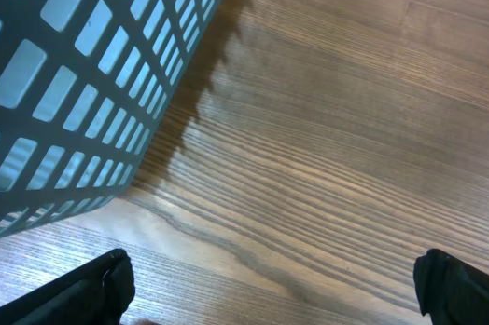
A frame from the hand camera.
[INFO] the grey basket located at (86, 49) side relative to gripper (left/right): Left
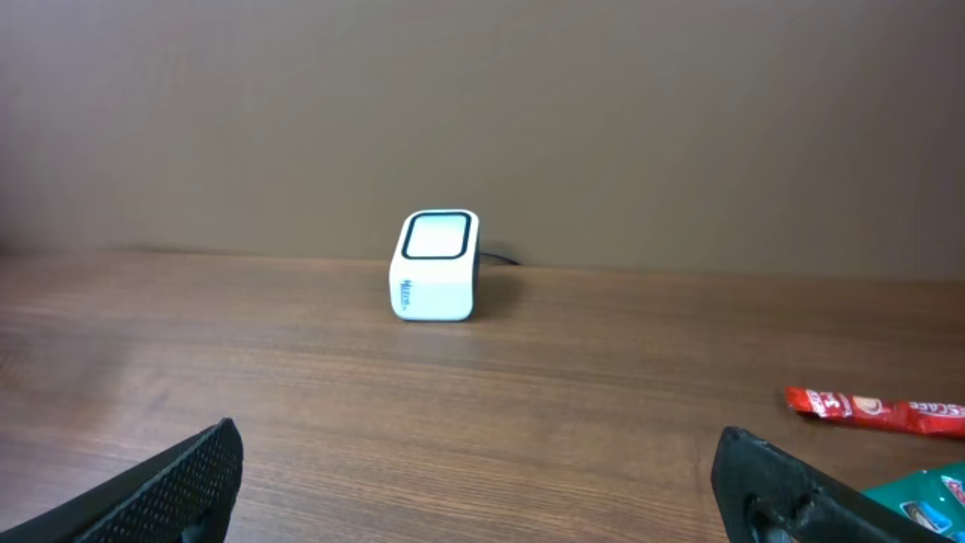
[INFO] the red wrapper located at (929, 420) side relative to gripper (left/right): Right
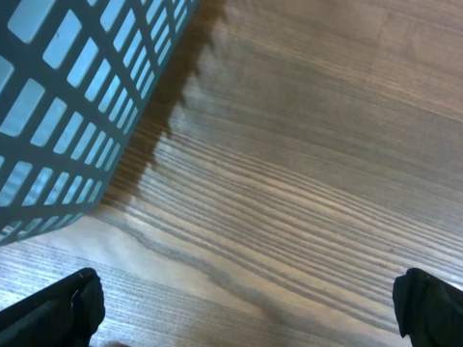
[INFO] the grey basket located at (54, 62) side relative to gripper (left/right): Left
